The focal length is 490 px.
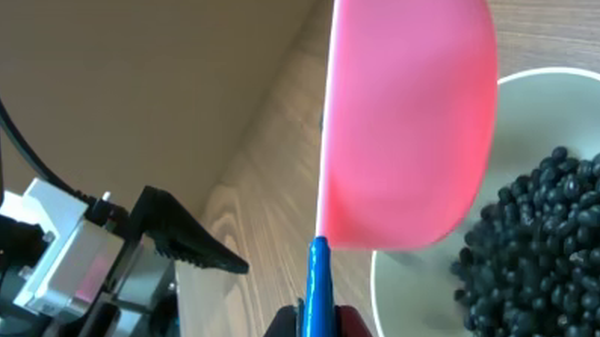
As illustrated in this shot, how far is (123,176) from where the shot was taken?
960 millimetres

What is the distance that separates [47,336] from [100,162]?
71.1 centimetres

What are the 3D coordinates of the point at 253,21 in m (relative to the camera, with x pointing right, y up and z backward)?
(-0.086, 0.273, -0.906)

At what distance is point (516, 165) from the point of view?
0.288 m

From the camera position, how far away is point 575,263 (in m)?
0.232

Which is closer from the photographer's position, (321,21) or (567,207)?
(567,207)

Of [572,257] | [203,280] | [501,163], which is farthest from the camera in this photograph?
[203,280]

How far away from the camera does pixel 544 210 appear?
26.0cm

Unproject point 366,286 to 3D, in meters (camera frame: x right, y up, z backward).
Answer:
(0.062, -0.109, -0.457)

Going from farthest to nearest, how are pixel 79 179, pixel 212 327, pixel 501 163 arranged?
pixel 79 179 → pixel 212 327 → pixel 501 163

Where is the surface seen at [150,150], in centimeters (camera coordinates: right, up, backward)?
(-28.6, 3.5, -95.3)

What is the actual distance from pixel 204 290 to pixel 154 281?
6.918 feet

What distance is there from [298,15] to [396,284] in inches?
28.70

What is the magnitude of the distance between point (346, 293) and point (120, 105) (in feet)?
2.025

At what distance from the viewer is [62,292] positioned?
9.18 inches

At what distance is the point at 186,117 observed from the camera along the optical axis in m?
0.943

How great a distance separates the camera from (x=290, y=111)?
0.808 meters

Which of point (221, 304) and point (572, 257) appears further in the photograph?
point (221, 304)

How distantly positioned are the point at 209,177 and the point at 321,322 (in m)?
0.941

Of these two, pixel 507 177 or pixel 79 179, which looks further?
pixel 79 179

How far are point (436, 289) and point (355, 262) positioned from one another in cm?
19.7

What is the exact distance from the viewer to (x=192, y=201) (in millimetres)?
1015

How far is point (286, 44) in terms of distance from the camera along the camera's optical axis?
93.2cm
